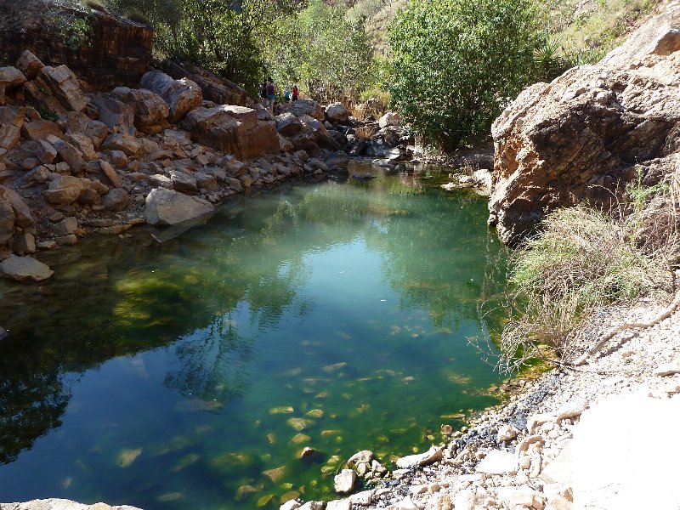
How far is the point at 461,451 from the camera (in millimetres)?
4949

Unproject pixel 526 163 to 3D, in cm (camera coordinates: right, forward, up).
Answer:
(372, 1073, 182)

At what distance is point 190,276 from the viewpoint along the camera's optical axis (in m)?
9.82

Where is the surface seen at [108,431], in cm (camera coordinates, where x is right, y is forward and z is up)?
(-240, 559, -183)

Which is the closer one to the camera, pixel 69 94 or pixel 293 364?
pixel 293 364

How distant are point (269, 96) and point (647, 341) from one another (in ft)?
66.7

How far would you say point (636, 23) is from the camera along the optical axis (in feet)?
88.2

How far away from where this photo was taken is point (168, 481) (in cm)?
484

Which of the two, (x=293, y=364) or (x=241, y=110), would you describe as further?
(x=241, y=110)

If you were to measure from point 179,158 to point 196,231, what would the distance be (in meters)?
4.58

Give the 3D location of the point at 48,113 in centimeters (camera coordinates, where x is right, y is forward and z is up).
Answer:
(-753, 1388, 365)

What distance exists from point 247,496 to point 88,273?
21.4 feet

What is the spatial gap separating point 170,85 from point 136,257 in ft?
31.0

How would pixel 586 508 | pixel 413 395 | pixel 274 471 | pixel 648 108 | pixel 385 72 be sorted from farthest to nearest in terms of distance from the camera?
pixel 385 72, pixel 648 108, pixel 413 395, pixel 274 471, pixel 586 508

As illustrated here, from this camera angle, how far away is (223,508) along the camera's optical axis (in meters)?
4.51

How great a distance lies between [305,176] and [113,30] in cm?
772

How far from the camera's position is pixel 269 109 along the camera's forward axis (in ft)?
74.0

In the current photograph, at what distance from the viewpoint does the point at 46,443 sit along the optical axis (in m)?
5.43

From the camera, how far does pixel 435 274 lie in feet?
33.5

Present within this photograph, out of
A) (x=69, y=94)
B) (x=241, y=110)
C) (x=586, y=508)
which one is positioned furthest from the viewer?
(x=241, y=110)

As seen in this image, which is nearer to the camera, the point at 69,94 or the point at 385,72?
the point at 69,94

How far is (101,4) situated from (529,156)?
16.4 meters

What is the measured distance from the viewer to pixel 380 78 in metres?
24.9
